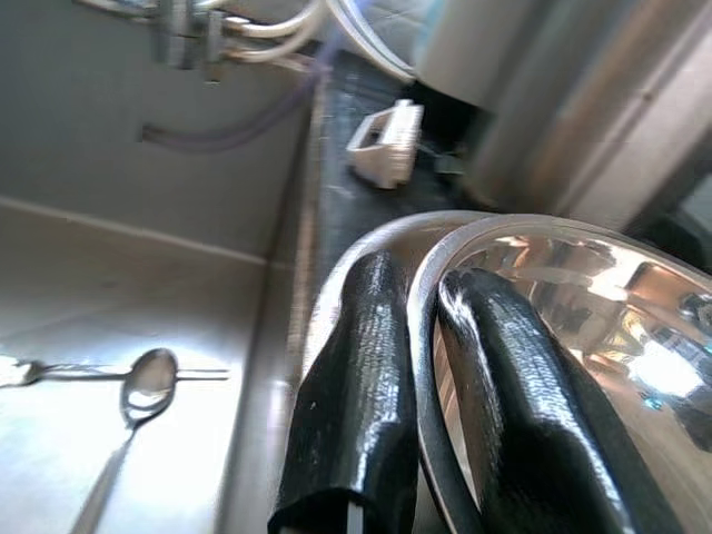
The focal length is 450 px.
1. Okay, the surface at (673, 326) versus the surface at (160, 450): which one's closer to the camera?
The surface at (673, 326).
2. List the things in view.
Metal bowls, black gripper fingers, sink, spoon, other metal cutlery, hoses, white plastic-looking object, dark counter, large metallic container
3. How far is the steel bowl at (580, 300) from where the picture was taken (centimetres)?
Approx. 16.2 centimetres.
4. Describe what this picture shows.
A gripper with two black fingers holds the rim of a shiny metal bowl beside a metal sink with spoon-like utensils lying in it.
